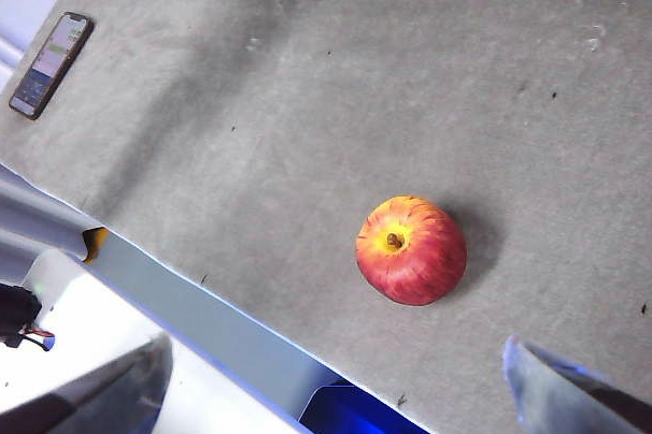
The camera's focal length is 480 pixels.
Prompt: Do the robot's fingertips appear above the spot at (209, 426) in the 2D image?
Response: yes

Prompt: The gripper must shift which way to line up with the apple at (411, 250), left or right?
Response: right

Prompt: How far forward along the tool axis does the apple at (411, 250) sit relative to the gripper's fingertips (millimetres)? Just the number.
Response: 164

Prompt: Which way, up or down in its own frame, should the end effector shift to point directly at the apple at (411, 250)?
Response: down

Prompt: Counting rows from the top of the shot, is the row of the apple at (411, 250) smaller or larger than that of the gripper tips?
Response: smaller

